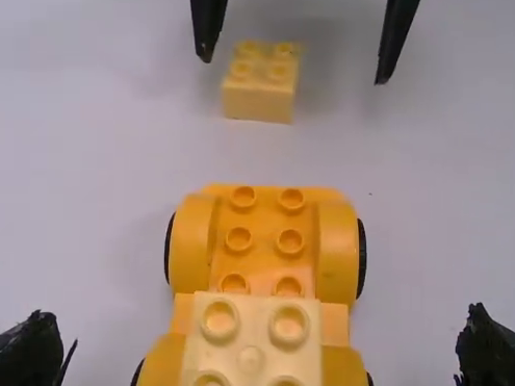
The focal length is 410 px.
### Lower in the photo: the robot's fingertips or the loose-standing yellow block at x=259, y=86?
the robot's fingertips

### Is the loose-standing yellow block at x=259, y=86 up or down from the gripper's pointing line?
up

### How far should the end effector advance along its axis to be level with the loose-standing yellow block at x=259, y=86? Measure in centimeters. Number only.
10.9

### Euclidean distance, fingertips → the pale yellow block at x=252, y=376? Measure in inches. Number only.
0.3

